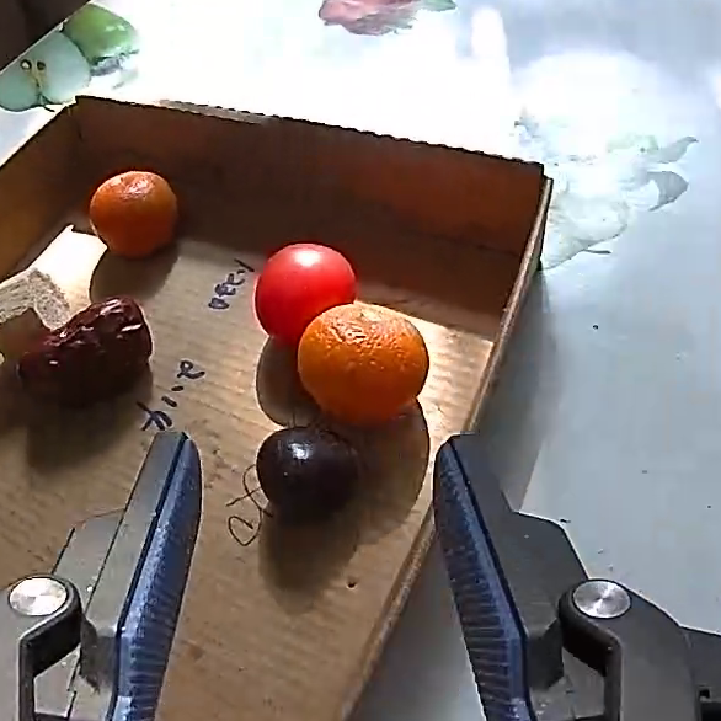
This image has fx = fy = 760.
**Question:** Coming at the dark date from the same side as the dark purple fruit @ (305, 470): is that the right or left in the camera image?
**Answer:** Right.

**Question:** To nest the dark purple fruit @ (305, 470) onto the small orange @ (134, 209), which horizontal direction must the dark purple fruit @ (305, 470) move as the camera sees it: left or right?
**Answer:** Left.

**Question:** Because of the small orange @ (134, 209), which side of the frame is the safe lane, right or left?
**Answer:** Right.

**Question:** From which side should air be blown at the dark date to move it away from the photo's middle, right or left?
**Answer:** Right.

